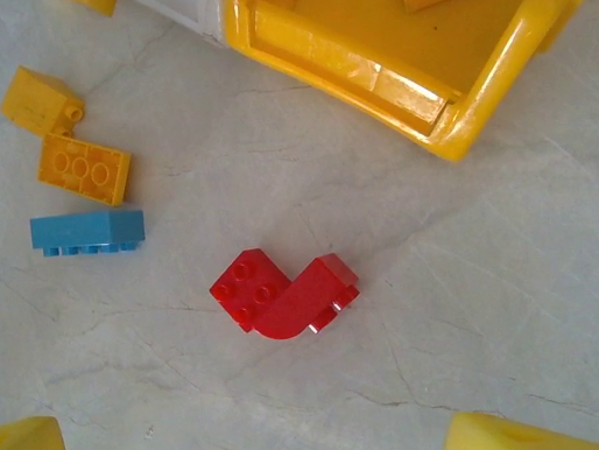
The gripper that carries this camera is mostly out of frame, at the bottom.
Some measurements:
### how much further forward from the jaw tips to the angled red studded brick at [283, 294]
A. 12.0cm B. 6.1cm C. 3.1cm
A

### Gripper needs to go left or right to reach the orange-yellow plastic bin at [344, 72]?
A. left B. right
B

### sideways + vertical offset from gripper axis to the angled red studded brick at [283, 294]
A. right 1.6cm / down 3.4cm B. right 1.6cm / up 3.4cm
A

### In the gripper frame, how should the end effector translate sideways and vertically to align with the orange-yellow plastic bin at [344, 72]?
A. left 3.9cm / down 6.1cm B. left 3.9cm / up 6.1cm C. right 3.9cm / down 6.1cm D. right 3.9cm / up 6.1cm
D

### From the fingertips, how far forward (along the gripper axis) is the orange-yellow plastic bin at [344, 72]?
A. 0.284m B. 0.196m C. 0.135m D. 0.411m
C

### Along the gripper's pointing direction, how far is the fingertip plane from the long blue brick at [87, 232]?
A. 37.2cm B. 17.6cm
B

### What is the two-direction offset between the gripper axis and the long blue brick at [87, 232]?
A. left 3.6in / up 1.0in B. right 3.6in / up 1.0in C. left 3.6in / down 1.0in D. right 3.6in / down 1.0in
C

